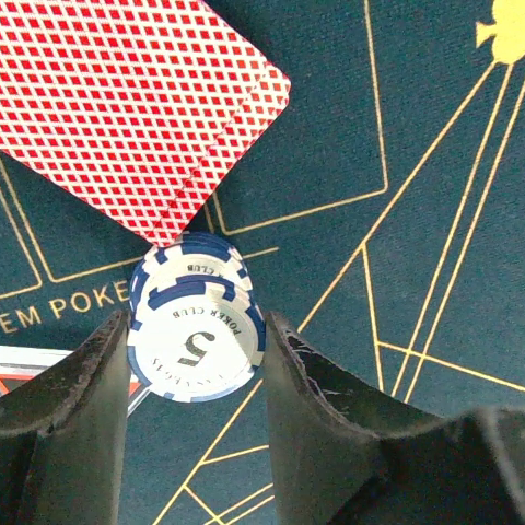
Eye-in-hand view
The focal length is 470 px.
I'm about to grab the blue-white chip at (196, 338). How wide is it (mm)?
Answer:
39
